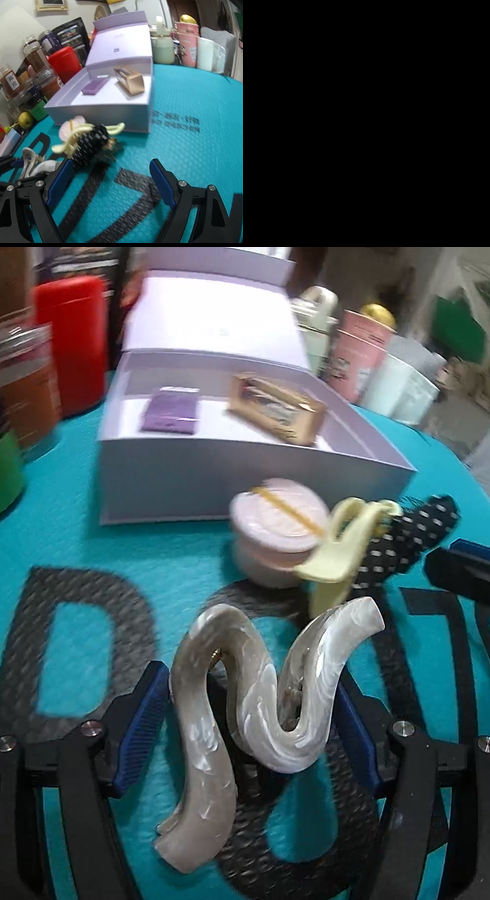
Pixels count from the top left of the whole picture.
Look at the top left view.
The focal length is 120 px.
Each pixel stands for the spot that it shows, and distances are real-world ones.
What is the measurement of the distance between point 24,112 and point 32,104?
0.07 meters

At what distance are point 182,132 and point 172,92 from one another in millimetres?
115

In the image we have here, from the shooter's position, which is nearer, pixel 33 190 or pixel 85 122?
pixel 33 190

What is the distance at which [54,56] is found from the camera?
289mm

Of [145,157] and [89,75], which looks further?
[89,75]

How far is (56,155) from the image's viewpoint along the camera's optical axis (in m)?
0.19

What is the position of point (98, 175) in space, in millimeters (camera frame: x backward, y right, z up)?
(-150, -32, -77)

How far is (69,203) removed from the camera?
123 mm

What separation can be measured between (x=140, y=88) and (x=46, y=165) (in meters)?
0.24

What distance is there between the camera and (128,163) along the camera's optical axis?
0.15 metres

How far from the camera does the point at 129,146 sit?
17.4cm

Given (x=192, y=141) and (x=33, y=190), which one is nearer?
(x=33, y=190)

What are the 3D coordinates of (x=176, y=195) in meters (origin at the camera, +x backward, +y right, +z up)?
(-0.058, 0.037, -0.047)

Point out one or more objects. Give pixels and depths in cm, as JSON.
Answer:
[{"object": "black dotted clip", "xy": [91, 148], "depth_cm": 12.2}, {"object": "pink tin", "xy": [188, 48], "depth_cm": 29.3}, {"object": "teal mat", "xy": [197, 149], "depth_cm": 14.2}, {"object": "box lid", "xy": [123, 41], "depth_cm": 32.7}]

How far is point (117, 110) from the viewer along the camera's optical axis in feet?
0.55

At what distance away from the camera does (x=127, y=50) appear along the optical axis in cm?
31.2

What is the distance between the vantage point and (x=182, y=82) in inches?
10.42

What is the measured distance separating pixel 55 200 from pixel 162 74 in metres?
0.36
